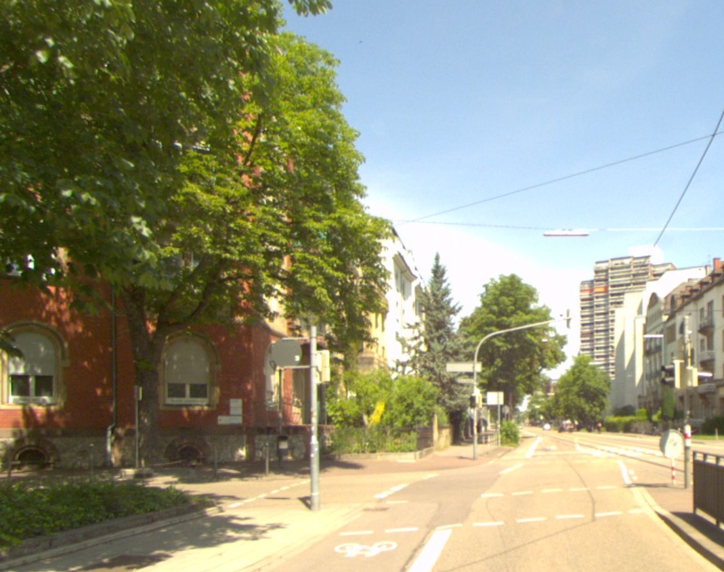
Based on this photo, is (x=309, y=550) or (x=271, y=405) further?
(x=271, y=405)

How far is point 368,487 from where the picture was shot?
15846mm

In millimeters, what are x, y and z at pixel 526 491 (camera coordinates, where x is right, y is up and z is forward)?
(4302, -5275, 15077)

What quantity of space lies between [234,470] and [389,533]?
40.5 feet

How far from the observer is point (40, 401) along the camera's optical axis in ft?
73.1

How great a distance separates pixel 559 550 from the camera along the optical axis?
789 cm

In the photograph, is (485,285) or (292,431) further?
(485,285)

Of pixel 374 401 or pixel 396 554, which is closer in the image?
pixel 396 554

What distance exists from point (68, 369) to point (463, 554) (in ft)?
59.9

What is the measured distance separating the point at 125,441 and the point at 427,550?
16.8 m

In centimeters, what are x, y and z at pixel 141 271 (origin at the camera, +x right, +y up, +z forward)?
(-190, 6, 640)

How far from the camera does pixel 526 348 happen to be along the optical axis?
4431cm

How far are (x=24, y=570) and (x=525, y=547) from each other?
6153mm

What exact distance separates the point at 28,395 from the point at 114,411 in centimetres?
238

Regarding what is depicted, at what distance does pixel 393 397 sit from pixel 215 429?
9.30 m

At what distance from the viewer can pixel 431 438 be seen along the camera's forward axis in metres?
29.1

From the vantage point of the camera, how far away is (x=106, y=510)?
930 cm

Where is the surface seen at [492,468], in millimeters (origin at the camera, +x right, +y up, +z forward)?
(4737, -6499, 21230)

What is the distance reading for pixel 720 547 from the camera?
6.76 m

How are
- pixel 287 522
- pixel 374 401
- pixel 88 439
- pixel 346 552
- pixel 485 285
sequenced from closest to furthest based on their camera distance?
1. pixel 346 552
2. pixel 287 522
3. pixel 88 439
4. pixel 374 401
5. pixel 485 285

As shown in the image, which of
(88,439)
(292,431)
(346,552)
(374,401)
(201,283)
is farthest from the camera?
(374,401)

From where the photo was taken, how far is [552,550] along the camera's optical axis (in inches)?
313

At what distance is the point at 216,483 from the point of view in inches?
703
